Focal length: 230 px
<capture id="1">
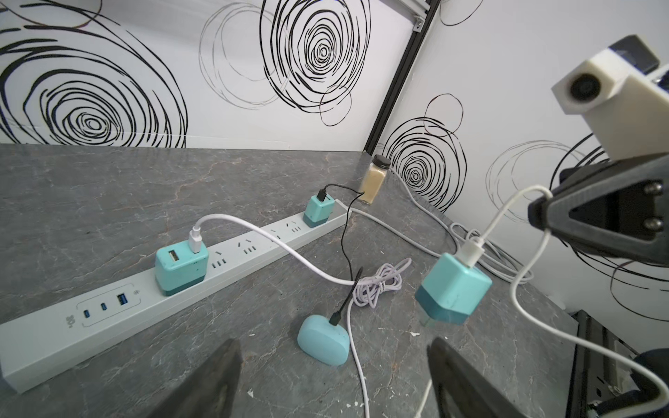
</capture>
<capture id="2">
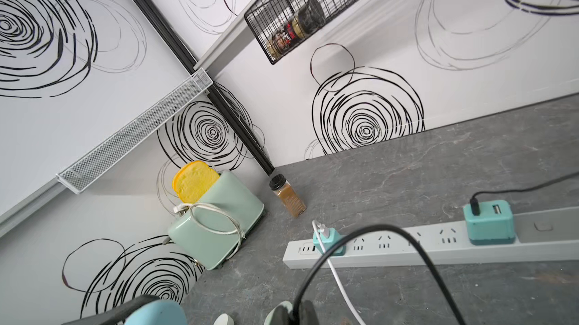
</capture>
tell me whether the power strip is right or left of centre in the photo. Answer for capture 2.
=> right
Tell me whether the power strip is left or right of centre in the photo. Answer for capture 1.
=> left
